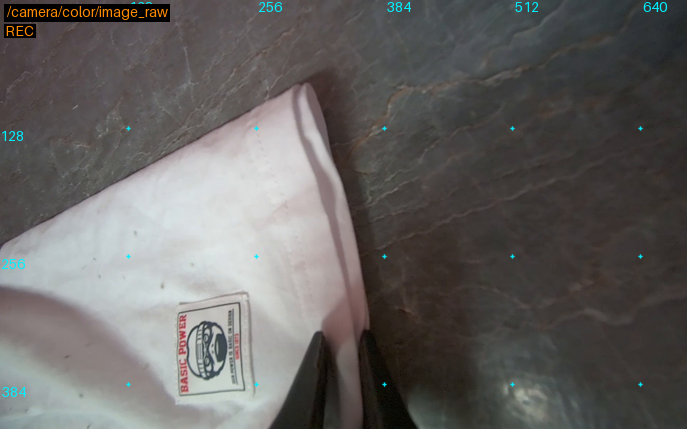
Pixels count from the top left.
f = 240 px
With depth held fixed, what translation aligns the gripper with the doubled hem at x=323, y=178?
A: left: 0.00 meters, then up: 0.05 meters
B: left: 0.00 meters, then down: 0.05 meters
A
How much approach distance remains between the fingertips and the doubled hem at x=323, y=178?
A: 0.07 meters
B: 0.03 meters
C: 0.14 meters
B
